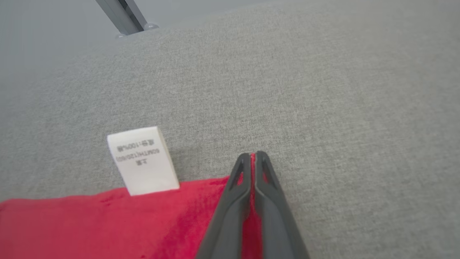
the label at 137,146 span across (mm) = 24
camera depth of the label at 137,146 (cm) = 9
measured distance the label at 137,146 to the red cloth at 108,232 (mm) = 47
